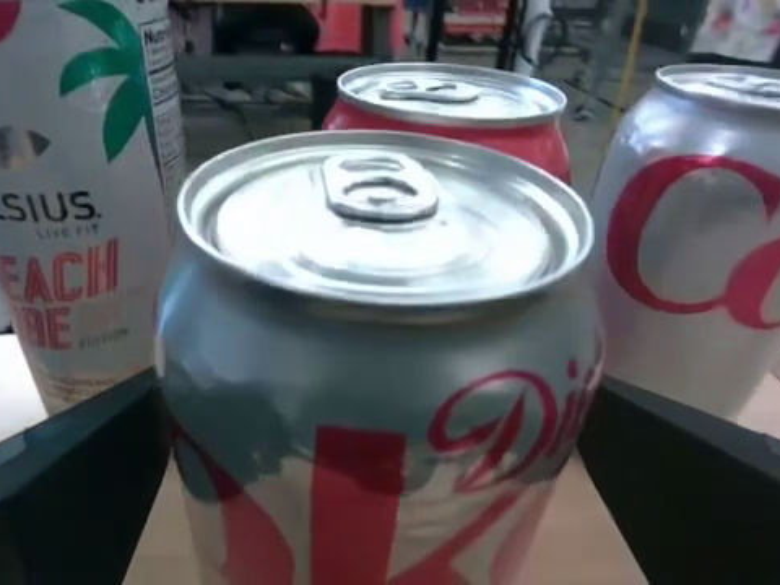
Given the red can at (452, 106), is the silver Diet Coke can at (379, 350) down or up from it in the picture?
down
In the picture, do the jaws of the gripper sit to the left or to the right of the red can at (452, 106)?
left
The red can at (452, 106) doesn't move, so does the silver Diet Coke can at (379, 350) have to travel farther from the camera or closer to the camera to get to it?
farther
